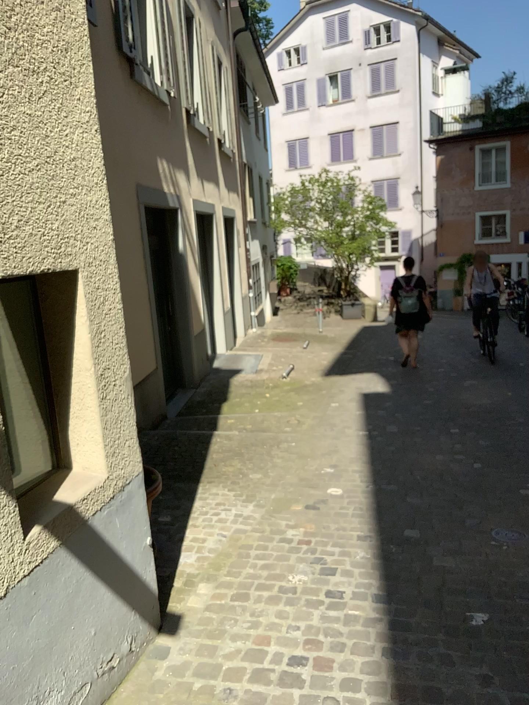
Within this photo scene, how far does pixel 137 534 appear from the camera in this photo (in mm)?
2340

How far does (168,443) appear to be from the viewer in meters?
4.94

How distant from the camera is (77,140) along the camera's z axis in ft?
6.48

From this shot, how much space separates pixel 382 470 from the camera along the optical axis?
4.33 meters

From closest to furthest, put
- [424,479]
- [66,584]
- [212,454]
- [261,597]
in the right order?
[66,584] → [261,597] → [424,479] → [212,454]

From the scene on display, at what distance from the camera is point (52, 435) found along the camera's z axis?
7.09ft

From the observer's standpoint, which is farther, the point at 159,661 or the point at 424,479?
the point at 424,479

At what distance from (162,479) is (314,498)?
1.07 m

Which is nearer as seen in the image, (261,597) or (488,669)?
(488,669)

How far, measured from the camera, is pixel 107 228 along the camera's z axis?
6.97 feet

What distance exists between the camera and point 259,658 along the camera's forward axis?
226 centimetres

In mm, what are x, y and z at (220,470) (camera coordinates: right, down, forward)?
(-346, 925, 4523)

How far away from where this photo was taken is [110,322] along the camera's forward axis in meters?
2.17

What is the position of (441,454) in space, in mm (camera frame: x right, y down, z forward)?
(1373, 815, 4617)

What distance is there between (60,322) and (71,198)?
422 millimetres

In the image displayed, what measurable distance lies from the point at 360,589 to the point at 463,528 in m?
0.90

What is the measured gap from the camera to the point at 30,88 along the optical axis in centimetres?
175

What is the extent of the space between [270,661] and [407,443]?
9.86 ft

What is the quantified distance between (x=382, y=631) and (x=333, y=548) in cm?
76

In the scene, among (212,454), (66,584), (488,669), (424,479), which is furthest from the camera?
(212,454)

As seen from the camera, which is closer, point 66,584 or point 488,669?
point 66,584

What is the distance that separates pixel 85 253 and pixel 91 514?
89 centimetres

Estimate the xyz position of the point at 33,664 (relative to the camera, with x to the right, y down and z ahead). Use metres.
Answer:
(-0.67, 0.91, 1.70)
